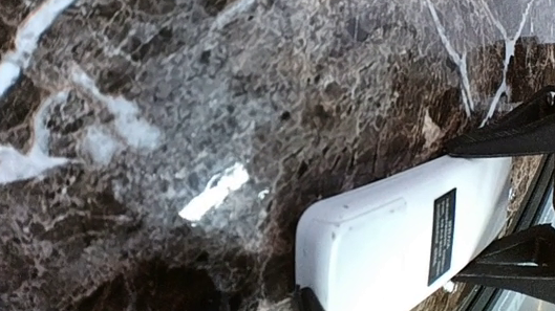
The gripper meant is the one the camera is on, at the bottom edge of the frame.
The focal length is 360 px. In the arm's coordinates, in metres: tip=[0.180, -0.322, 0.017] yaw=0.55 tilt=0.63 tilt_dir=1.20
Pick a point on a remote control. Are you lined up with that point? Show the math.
Remote control: pixel (399, 248)
Where the gripper would land if lowered straight down: (248, 291)
Offset right in the image ≈ 0.044 m
Offset up in the image ≈ 0.009 m
Image right, in the arm's axes = (cos(yaw), sin(yaw)) = (cos(0.55), sin(0.55)) = (0.853, 0.523)
Image up, in the arm's axes = (-sin(yaw), cos(yaw)) = (-0.523, 0.853)
Move = offset right × image right + offset up × image up = 0.044 × (0.853, 0.523) + 0.009 × (-0.523, 0.853) = (0.033, 0.031) m
Target = tip + move = (0.180, -0.322) + (0.033, 0.031) = (0.213, -0.291) m
Distance to move = √(0.033² + 0.031²) = 0.045 m
Lined up (within 0.02 m)? 0.045 ≥ 0.02, so no
